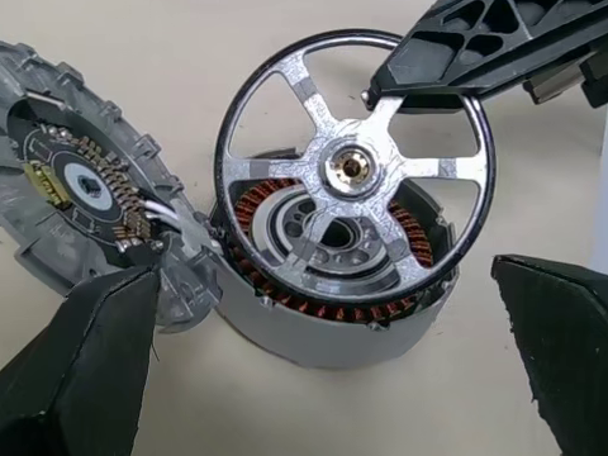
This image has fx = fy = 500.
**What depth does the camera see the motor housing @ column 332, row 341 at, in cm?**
about 14.4 cm

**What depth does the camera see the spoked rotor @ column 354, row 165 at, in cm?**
about 12.7 cm

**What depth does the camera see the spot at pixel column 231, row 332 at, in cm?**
about 15.7 cm

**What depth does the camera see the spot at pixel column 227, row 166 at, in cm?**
about 14.1 cm

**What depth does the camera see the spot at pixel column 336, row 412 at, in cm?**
about 15.0 cm

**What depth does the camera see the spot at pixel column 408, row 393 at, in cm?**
about 16.0 cm

